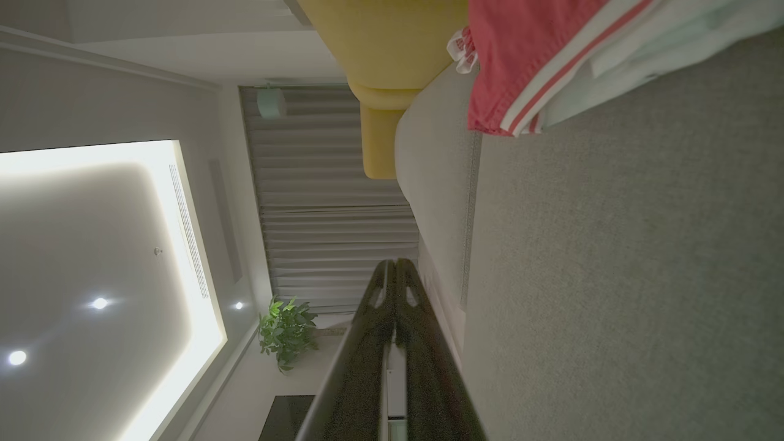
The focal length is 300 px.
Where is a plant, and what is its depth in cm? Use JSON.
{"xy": [286, 325], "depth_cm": 333.1}
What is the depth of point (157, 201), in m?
2.661
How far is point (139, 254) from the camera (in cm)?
246.8
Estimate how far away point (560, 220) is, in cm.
19.5
